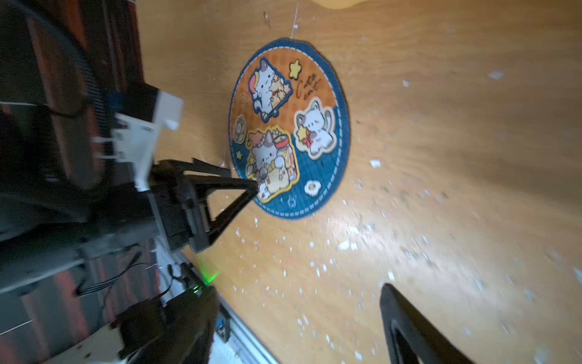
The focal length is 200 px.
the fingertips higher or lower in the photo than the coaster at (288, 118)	Lower.
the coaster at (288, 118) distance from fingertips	16.1 cm.
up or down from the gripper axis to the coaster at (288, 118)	Up.
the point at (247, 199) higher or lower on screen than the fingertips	Higher.
